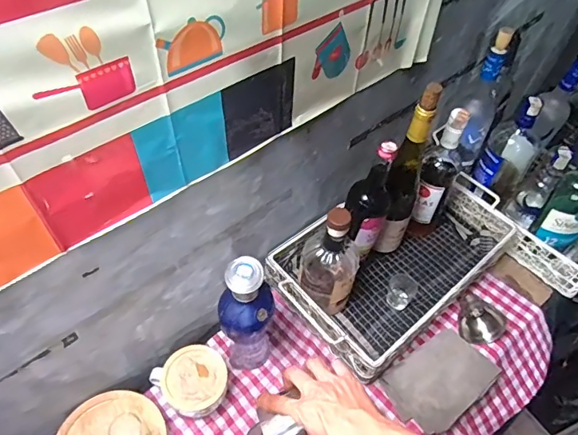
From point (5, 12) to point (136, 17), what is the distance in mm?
95

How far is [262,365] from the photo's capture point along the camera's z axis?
2.512ft

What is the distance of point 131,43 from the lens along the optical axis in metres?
0.38

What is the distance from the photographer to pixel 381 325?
0.77 meters

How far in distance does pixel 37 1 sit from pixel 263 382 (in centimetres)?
62.6

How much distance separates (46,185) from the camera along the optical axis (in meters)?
0.40

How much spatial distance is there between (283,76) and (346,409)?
0.38 meters

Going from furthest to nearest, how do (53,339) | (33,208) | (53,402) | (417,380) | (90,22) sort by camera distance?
(417,380) > (53,402) > (53,339) > (33,208) > (90,22)

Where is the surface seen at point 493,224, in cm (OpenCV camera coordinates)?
(38.7, 1.3, 84.6)

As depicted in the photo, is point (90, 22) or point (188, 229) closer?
point (90, 22)

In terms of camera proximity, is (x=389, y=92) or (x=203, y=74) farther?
(x=389, y=92)

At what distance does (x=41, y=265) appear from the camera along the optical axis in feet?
1.50

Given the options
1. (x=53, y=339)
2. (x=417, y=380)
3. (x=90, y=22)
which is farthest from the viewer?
(x=417, y=380)

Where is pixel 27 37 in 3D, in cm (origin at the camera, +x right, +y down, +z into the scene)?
(-18.7, -12.8, 31.9)

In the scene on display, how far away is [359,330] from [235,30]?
52.3 centimetres

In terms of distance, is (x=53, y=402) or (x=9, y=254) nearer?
(x=9, y=254)

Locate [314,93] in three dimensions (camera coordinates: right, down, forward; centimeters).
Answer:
(3.3, -16.3, 59.0)

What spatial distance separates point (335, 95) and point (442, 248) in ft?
1.35

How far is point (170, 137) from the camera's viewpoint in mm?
471

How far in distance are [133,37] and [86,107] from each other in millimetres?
72

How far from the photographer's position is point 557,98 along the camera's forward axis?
2.611ft

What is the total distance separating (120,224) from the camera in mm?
494

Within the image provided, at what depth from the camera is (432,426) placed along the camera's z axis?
0.67 metres
